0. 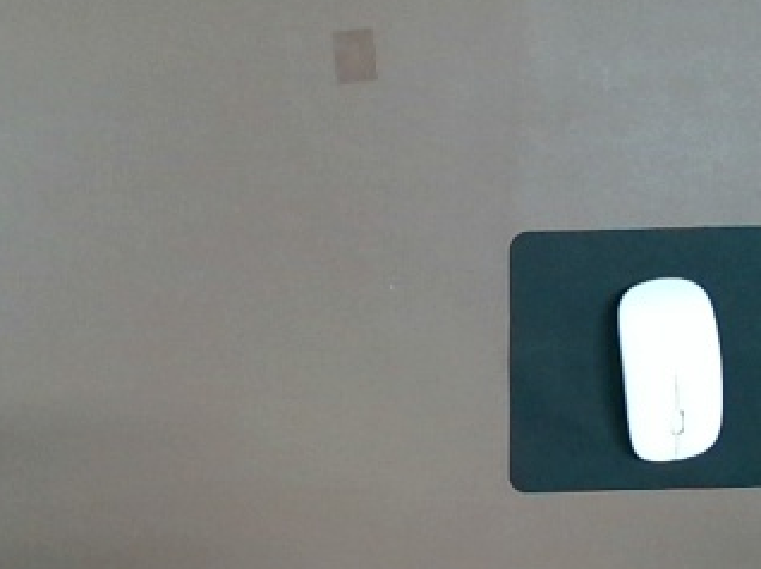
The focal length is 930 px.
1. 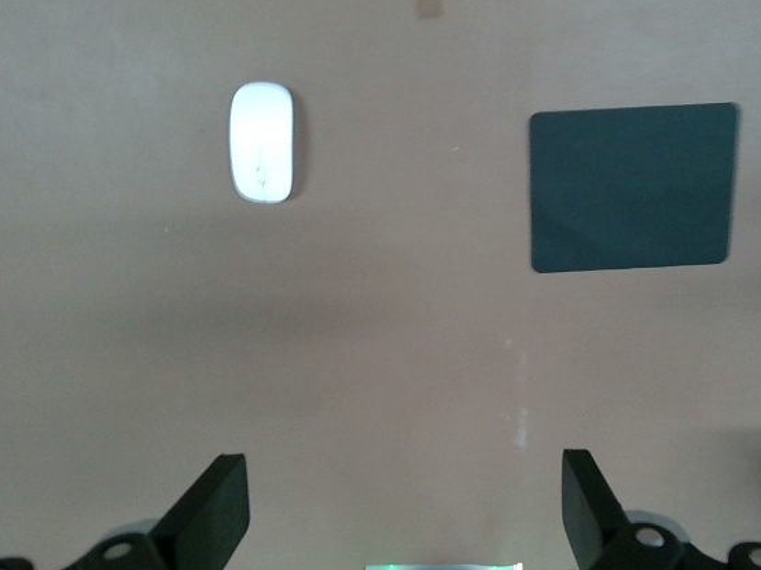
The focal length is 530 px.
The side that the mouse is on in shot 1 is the left.
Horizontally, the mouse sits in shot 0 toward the right.
